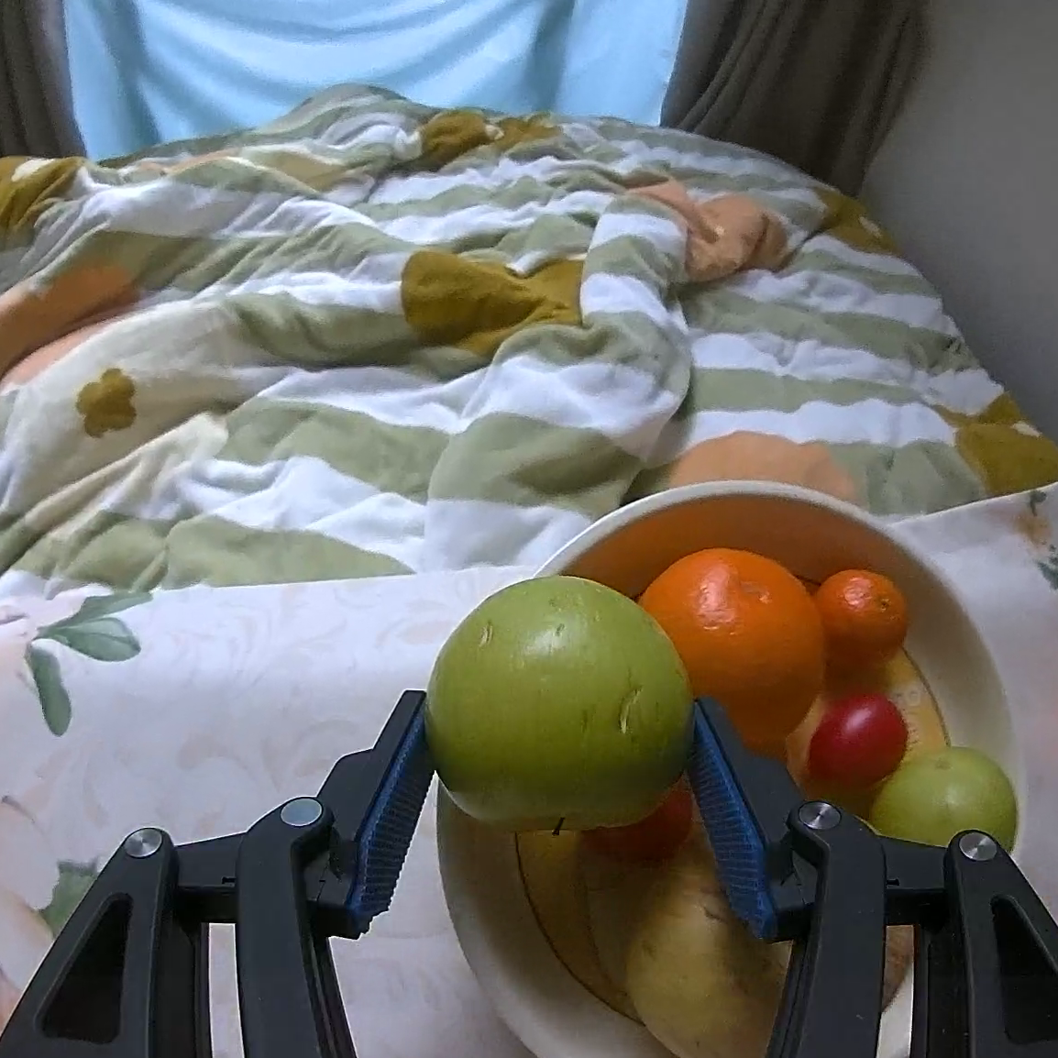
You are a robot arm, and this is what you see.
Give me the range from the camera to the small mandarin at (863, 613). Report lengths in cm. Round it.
It's roughly 16cm from the lens.
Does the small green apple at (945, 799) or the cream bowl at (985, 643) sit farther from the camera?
the cream bowl
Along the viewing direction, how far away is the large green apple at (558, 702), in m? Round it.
Its depth is about 0.09m.
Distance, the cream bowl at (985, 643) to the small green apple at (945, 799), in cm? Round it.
Best guess: 7cm.
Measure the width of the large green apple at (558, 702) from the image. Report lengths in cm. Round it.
Best guess: 5cm.
